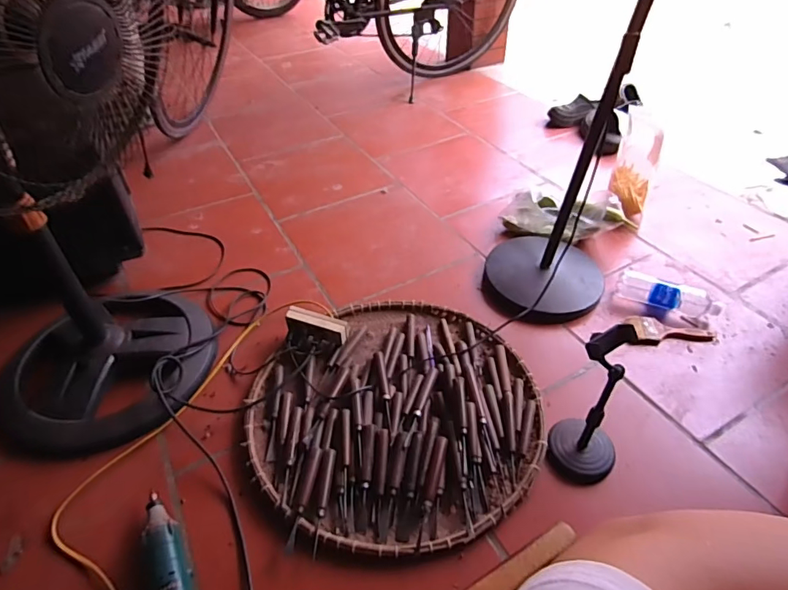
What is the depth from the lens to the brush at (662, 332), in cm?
99.6
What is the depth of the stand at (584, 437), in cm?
71.3
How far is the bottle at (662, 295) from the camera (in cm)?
104.8
